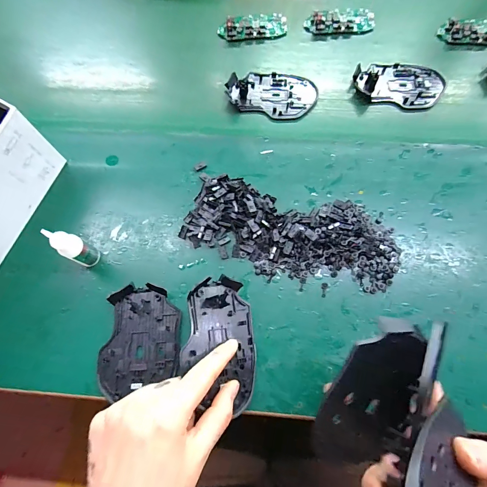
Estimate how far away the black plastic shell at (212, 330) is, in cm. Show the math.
Edge pixels: (221, 274), (204, 410)
True span: about 12.5 cm
Span in pixels = sqrt((221 - 204)^2 + (410 - 274)^2) = 137 px
Focal length: about 310 px
Depth = focal length * true span / span in pixels = 310 * 12.5 / 137 = 28.3 cm
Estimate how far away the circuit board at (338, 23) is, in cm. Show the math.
Edge pixels: (303, 23), (374, 21)
True span: about 10.4 cm
Span in pixels = sqrt((374 - 303)^2 + (23 - 21)^2) = 71 px
Depth = focal length * true span / span in pixels = 310 * 10.4 / 71 = 45.4 cm
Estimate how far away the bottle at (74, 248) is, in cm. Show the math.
Edge pixels: (40, 231), (99, 260)
True span: about 6.4 cm
Span in pixels = sqrt((99 - 40)^2 + (260 - 231)^2) = 66 px
Depth = focal length * true span / span in pixels = 310 * 6.4 / 66 = 30.1 cm
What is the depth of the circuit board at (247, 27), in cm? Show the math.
Edge pixels: (217, 30), (287, 25)
True span: about 10.1 cm
Span in pixels = sqrt((287 - 217)^2 + (30 - 25)^2) = 70 px
Depth = focal length * true span / span in pixels = 310 * 10.1 / 70 = 44.7 cm
